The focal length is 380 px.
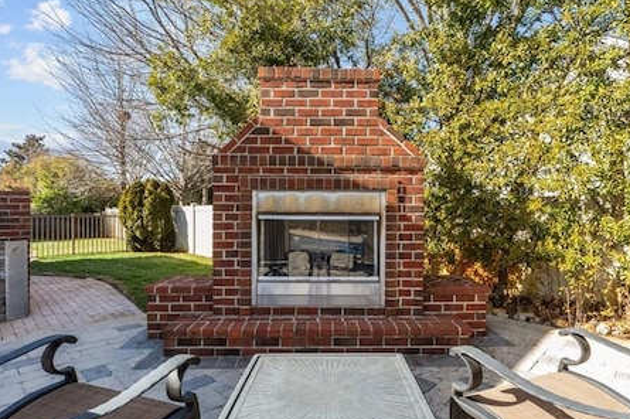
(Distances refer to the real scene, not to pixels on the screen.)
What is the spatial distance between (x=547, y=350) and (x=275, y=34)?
5823 millimetres

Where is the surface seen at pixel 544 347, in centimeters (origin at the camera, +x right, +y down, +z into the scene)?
(211, 127, 345)

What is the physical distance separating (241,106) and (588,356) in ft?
20.5

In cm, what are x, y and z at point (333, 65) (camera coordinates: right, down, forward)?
(35, -265, 705)

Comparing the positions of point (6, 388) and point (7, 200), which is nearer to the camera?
point (6, 388)

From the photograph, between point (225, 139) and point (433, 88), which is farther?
point (225, 139)

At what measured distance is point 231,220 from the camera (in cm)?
345

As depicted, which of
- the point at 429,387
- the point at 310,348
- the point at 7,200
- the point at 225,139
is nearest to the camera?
the point at 429,387

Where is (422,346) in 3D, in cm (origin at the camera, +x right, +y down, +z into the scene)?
(94, 119, 331)

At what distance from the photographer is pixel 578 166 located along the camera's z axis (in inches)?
149

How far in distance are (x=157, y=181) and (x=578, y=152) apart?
9859 millimetres

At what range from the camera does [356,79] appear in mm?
3444

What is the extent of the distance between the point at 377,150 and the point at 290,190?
0.85 meters

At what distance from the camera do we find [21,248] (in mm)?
4590

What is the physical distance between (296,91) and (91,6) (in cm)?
758

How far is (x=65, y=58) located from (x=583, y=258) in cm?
1178

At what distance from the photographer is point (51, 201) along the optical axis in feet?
44.1

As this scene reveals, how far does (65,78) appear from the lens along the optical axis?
10.6 m

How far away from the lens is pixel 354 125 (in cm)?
343

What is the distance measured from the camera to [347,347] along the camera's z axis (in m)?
3.27

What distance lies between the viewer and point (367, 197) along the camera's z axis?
11.1ft

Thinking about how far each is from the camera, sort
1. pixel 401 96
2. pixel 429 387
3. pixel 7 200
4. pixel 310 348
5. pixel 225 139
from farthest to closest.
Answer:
1. pixel 225 139
2. pixel 401 96
3. pixel 7 200
4. pixel 310 348
5. pixel 429 387
